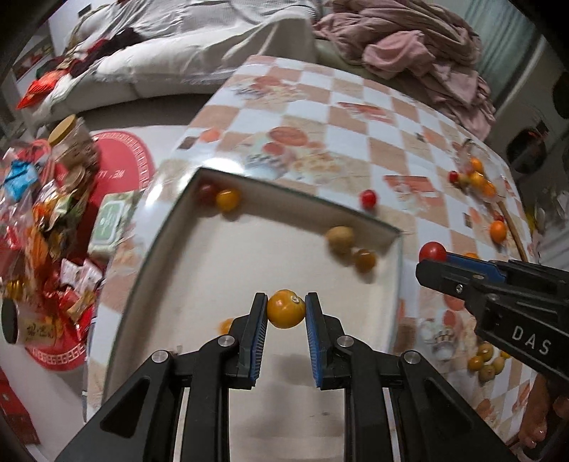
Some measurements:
the orange tomato near 365,259 - width (mm)	22
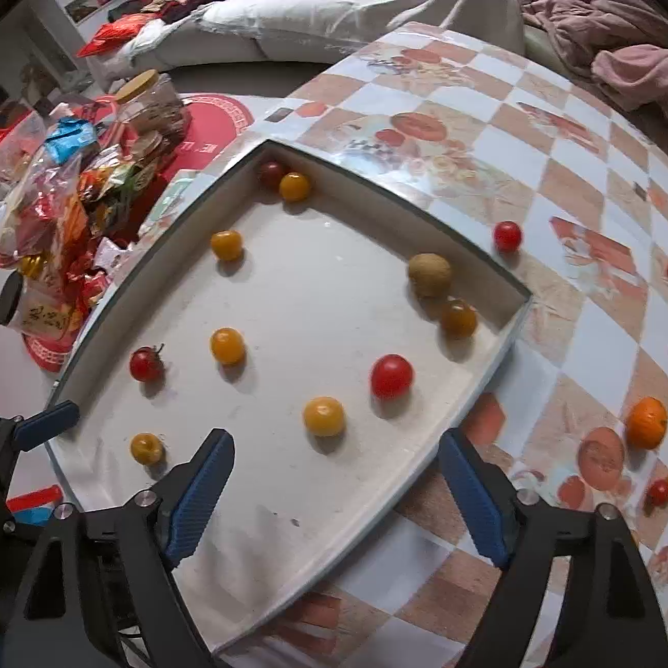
the red tomato near 391,376 - width (mm)	22
